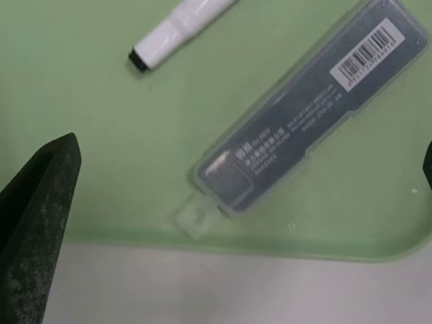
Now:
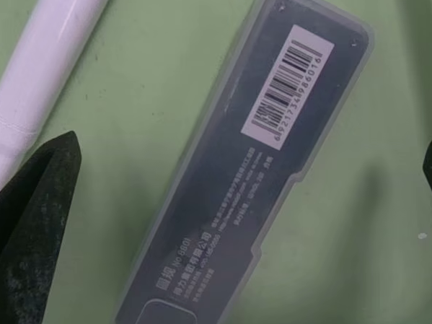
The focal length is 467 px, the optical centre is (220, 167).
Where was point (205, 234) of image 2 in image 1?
[281, 130]
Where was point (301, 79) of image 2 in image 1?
[378, 52]
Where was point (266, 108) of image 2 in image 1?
[350, 62]
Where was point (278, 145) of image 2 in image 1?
[348, 88]
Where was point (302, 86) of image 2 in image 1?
[377, 56]
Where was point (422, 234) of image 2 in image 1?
[414, 190]
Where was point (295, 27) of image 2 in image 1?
[386, 19]
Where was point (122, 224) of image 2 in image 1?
[225, 110]
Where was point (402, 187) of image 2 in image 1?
[412, 151]
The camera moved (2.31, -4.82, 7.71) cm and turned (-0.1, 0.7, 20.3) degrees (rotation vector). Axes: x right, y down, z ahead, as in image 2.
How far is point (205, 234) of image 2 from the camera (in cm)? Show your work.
Match in image 1: (281, 130)
Lens distortion: small
With the camera's turn undone = (281, 130) rotated by (0.1, -0.7, -20.3) degrees = (259, 111)
Disparity in y = 111 - 234 = -123 px
Pixels from centre = 111 - 167 = -56 px
Depth = (focal length * move down - pixels from centre * move ahead) / disparity = (467 * (-4.82) - (-56) * 7.71) / (-123) = (-2250.94 - (-431.76)) / (-123) = -1819.18 / (-123) = 14.8 cm
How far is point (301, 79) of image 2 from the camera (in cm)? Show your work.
Match in image 1: (378, 52)
Lens distortion: small
With the camera's turn undone = (378, 52) rotated by (0.1, -0.7, -20.3) degrees = (322, 5)
Disparity in y = 5 - 79 = -74 px
Pixels from centre = 5 - 167 = -162 px
Depth = (focal length * move down - pixels from centre * move ahead) / disparity = (467 * (-4.82) - (-162) * 7.71) / (-74) = (-2250.94 - (-1249.02)) / (-74) = -1001.92 / (-74) = 13.5 cm
